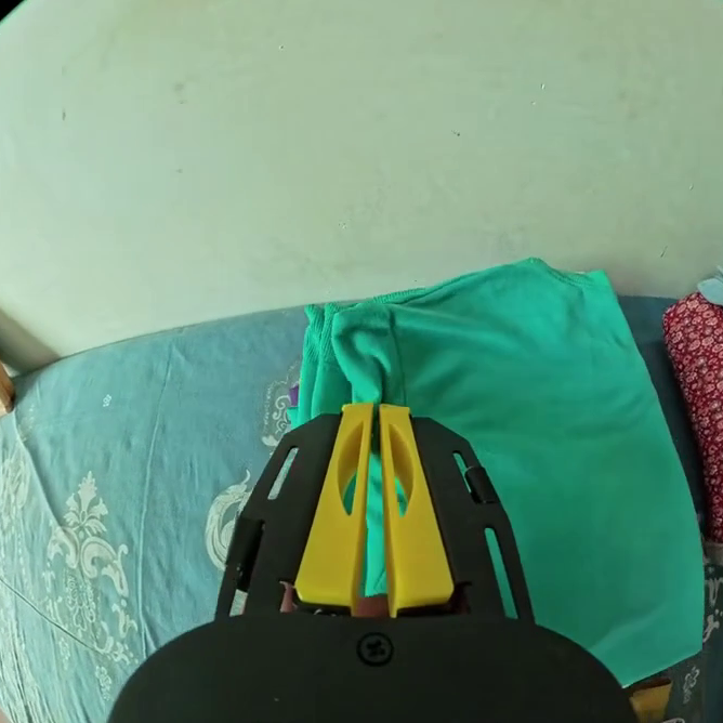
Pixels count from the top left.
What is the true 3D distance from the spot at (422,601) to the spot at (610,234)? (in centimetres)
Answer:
Estimated: 54.1 centimetres.
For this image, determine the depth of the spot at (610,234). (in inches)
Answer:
The spot at (610,234) sits about 13.9 inches away.
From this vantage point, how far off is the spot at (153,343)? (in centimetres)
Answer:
49.5 centimetres, roughly.
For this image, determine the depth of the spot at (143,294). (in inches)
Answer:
It's about 18.2 inches away.
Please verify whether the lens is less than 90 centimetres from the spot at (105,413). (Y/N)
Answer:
Y.
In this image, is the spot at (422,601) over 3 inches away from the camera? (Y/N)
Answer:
N.
